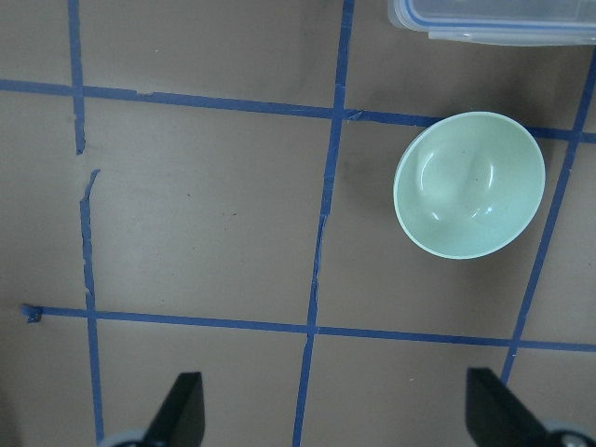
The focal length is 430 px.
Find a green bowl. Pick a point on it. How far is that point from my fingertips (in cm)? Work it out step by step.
Where the fingertips would meet: at (331, 379), depth: about 16.0 cm
Green bowl: at (468, 186), depth: about 43.6 cm
Forward = object depth - fingertip depth = 43.6 - 16.0 = 27.6 cm
Right of the fingertips: about 15.8 cm
Down from the fingertips: about -9.5 cm
Total distance = sqrt(forward^2 + right^2 + down^2) = sqrt(27.6^2 + 15.8^2 + (-9.5)^2) = 33.2 cm
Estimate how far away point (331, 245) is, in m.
0.46
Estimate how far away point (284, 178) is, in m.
0.44
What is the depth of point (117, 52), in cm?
39.6
